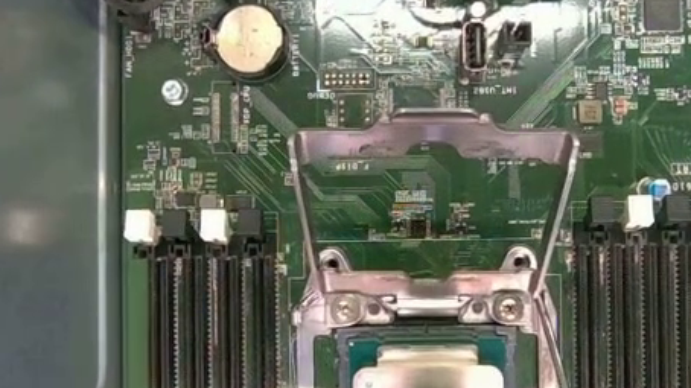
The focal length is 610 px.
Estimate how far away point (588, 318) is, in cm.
17.5
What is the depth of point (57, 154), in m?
0.152
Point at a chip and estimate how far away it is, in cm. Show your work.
Location: (661, 5)
Edge pixels: (643, 12), (681, 12)
Apparent size = 681 - 643 = 38 px
Real size ≈ 1.1 cm
Distance from the camera = focal length × real size / apparent size = 610 × 1.1 / 38 = 17.7 cm
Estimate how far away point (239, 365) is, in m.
0.174
